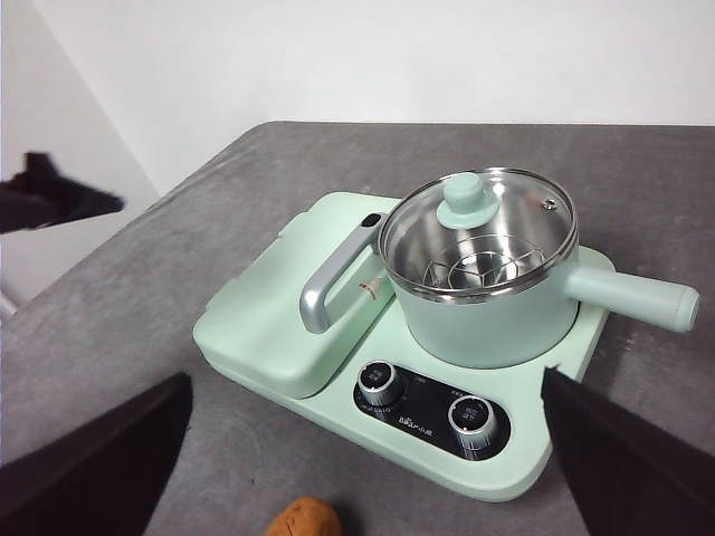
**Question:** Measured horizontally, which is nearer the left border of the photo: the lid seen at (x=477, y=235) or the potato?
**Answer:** The potato

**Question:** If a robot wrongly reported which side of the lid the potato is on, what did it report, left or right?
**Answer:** Right

